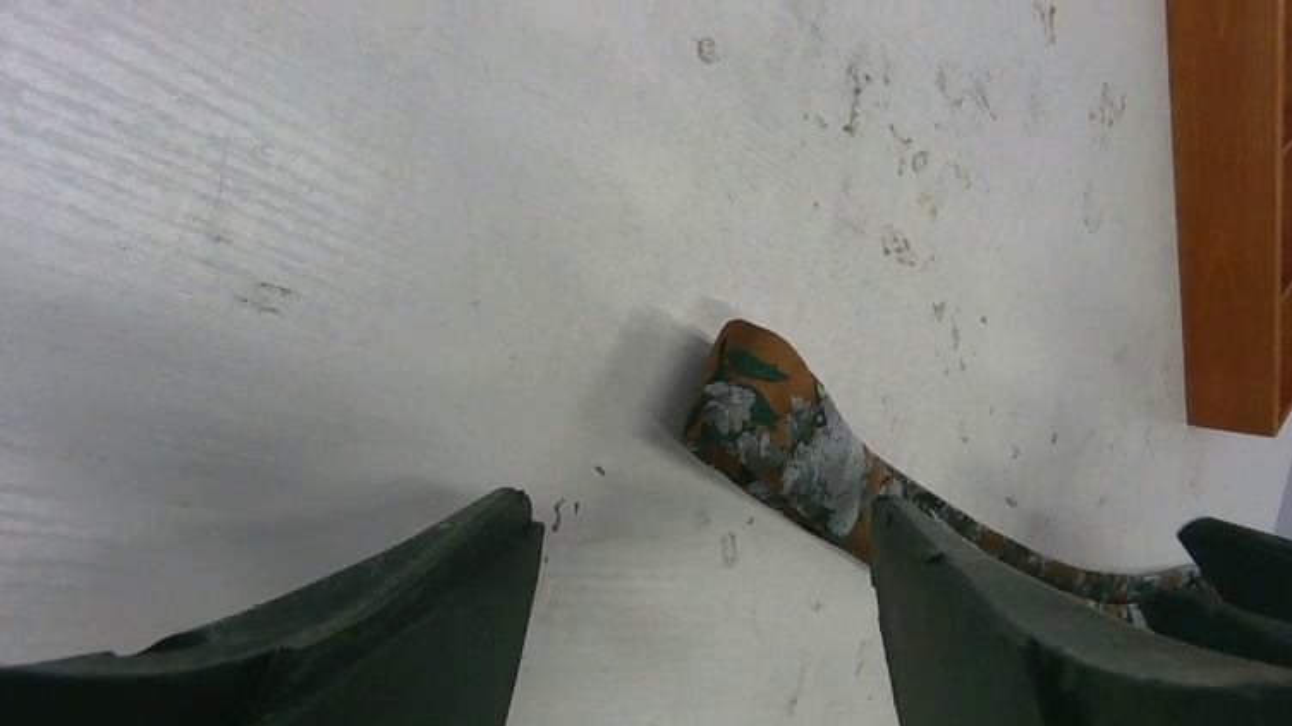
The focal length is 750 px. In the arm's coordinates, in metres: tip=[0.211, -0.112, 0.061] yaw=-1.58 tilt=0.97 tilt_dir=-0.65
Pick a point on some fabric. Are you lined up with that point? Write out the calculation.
Fabric: pixel (767, 429)
Spot straight below the gripper: (562, 459)
Offset right in the image ≈ 0.045 m
Offset up in the image ≈ 0.006 m
Image right, in the arm's axes = (cos(yaw), sin(yaw)) = (cos(-1.58), sin(-1.58)) = (-0.009, -1.000)
Image up, in the arm's axes = (-sin(yaw), cos(yaw)) = (1.000, -0.009)
Move = offset right * image right + offset up * image up = 0.045 * (-0.009, -1.000) + 0.006 * (1.000, -0.009) = (0.006, -0.045) m
Target = tip + move = (0.211, -0.112) + (0.006, -0.045) = (0.217, -0.157) m
Distance to move = sqrt(0.006^2 + (-0.045)^2) = 0.045 m
Lined up (within 0.02 m)? 0.045 >= 0.02, so no
